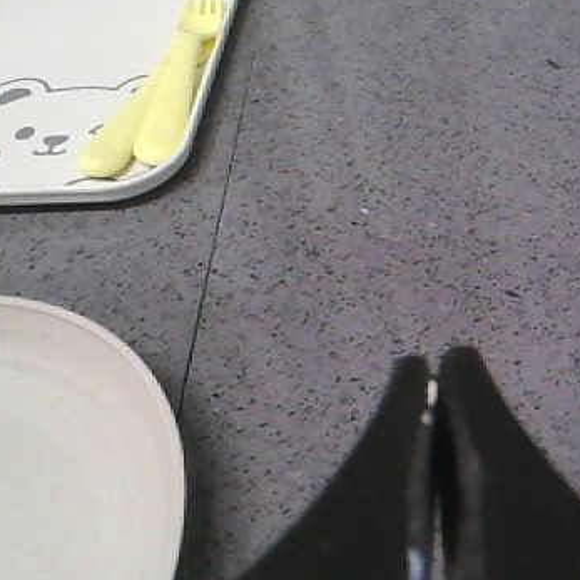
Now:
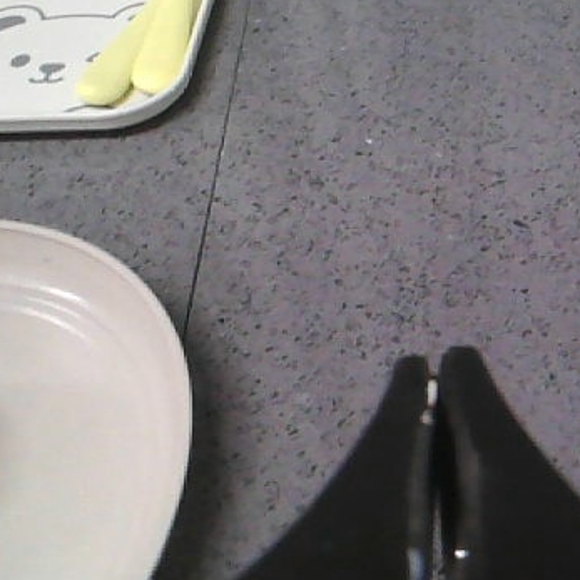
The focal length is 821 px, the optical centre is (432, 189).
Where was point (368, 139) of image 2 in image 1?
[364, 209]
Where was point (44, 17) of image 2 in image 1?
[49, 89]
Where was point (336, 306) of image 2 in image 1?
[331, 380]
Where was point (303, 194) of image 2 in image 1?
[299, 265]
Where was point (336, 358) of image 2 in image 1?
[330, 433]
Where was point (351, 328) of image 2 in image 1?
[345, 402]
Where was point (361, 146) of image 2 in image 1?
[357, 216]
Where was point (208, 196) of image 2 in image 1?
[205, 268]
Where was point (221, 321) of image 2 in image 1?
[216, 396]
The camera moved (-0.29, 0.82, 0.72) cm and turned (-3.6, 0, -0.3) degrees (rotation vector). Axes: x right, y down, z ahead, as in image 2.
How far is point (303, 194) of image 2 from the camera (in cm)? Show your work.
In image 1: (299, 265)
Lens distortion: small
Corrected for the turn = (299, 265) rotated by (3.6, 0, 0.3) degrees = (299, 213)
Parallax in y = 213 - 194 = 19 px
Pixels from centre = 213 - 189 = 24 px
Depth = (focal length * move down - pixels from centre * move ahead) / parallax = (821 * 0.82 - 24 * 0.72) / 19 = (673.22 - 17.28) / 19 = 655.94 / 19 = 34.5 cm
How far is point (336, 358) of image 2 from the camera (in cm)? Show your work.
In image 1: (330, 433)
Lens distortion: small
Corrected for the turn = (330, 433) rotated by (3.6, 0, 0.3) degrees = (331, 377)
Parallax in y = 377 - 358 = 19 px
Pixels from centre = 377 - 189 = 188 px
Depth = (focal length * move down - pixels from centre * move ahead) / parallax = (821 * 0.82 - 188 * 0.72) / 19 = (673.22 - 135.36) / 19 = 537.86 / 19 = 28.3 cm
